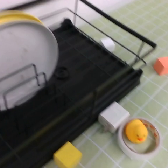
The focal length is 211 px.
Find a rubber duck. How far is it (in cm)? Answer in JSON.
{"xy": [137, 130], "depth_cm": 44.6}
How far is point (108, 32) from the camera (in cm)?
72.0
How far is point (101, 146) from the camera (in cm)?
44.0
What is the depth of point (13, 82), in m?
0.436
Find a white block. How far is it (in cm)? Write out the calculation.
Position in the image: (113, 115)
Edge pixels: (104, 126), (122, 107)
Apparent span = sqrt((122 - 104)**2 + (126 - 107)**2) = 26 px
Physical span ~ 6.0 cm
Depth = focal length * physical span / apparent span = 211 * 6.0 / 26 = 48.7 cm
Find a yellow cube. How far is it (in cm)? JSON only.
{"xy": [68, 155], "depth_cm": 38.6}
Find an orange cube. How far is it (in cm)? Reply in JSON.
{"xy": [163, 65], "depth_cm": 59.6}
